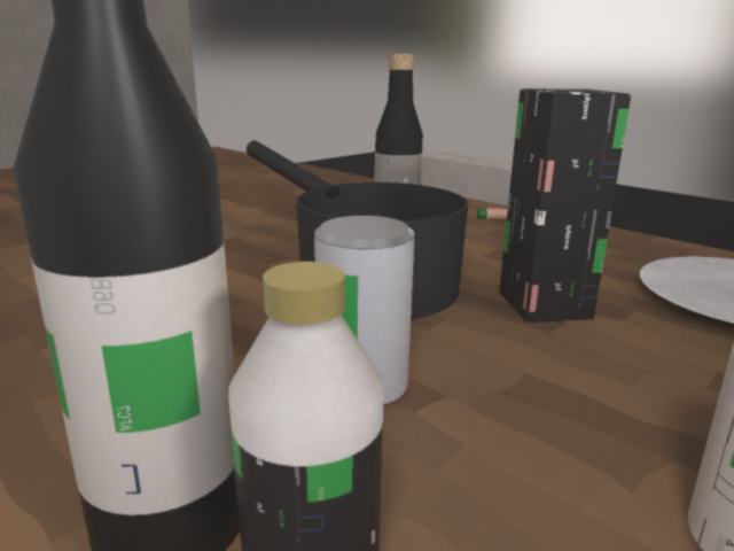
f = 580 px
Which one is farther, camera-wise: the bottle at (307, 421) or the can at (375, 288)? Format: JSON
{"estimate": "can"}
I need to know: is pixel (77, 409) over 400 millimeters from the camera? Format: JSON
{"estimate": false}
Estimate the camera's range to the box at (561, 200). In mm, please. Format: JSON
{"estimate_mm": 492}
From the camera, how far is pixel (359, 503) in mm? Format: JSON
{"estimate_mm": 222}
